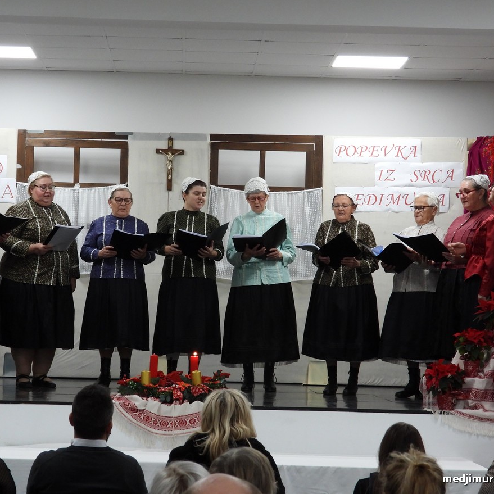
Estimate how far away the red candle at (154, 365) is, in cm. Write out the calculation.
Endpoints: (154, 354), (153, 376)
Real span ~ 15.5 cm
Span in pixels = sqrt((154 - 153)**2 + (376 - 354)**2) = 22 px
Focal length ~ 1660 px
Distance = focal length * real span / span in pixels = 1660 * 15.5 / 22 = 1169.5 cm
